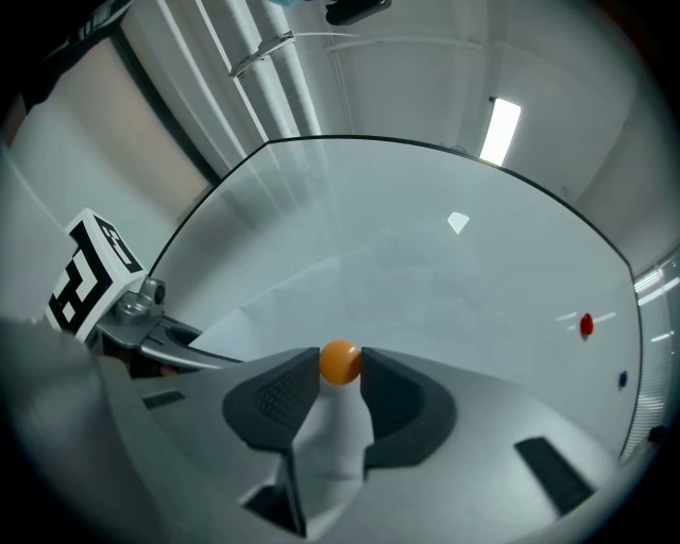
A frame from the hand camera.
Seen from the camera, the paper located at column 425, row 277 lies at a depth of 148 millimeters.
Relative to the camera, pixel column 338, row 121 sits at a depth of 1335 millimeters.
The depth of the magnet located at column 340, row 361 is 110 millimeters.
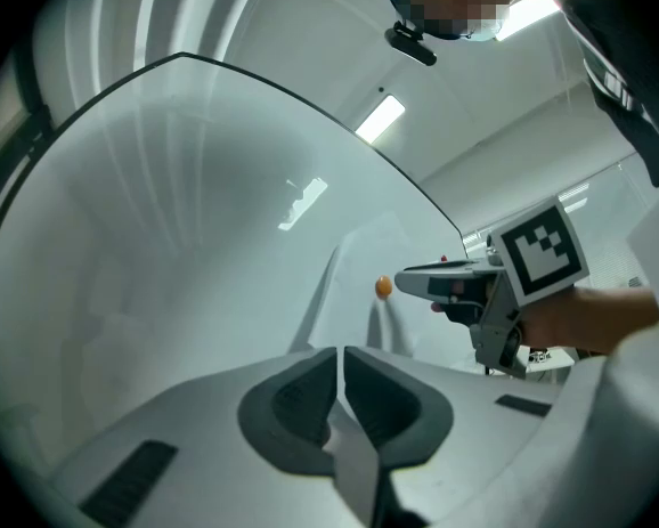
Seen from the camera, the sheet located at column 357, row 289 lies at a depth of 216 millimeters.
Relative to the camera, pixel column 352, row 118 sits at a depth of 1550 millimeters.
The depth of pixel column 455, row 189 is 2061 millimeters.
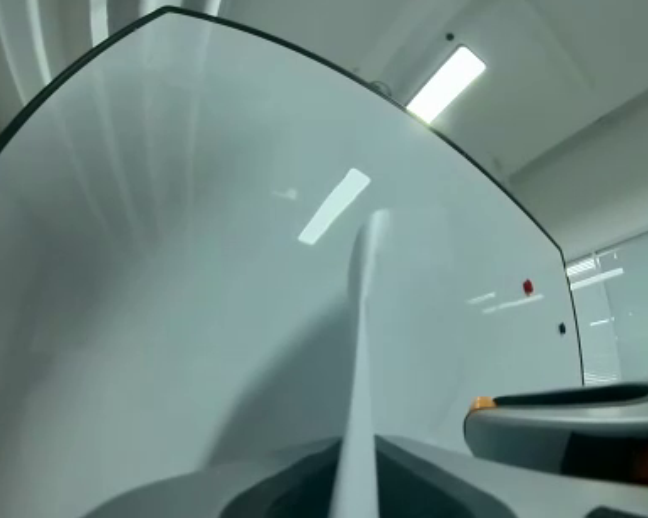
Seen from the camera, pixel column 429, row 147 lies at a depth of 444 millimeters.
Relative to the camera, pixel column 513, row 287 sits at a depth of 394 millimeters.
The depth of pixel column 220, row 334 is 178 millimeters.
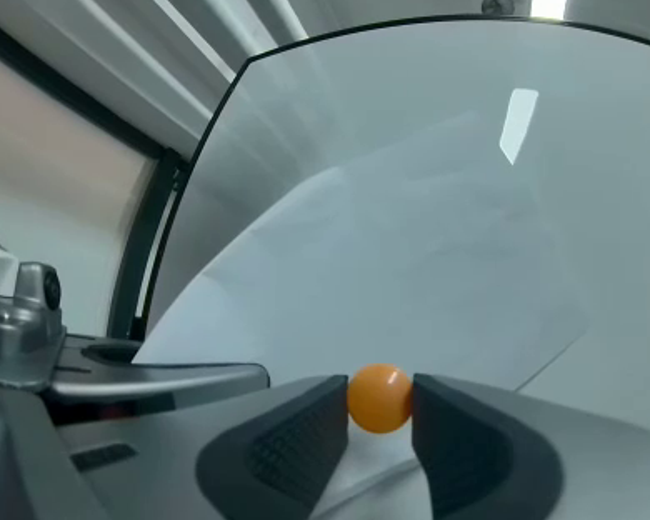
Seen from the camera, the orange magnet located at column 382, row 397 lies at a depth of 108 millimeters.
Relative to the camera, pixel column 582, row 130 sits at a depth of 162 millimeters.
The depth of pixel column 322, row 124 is 320 millimeters.
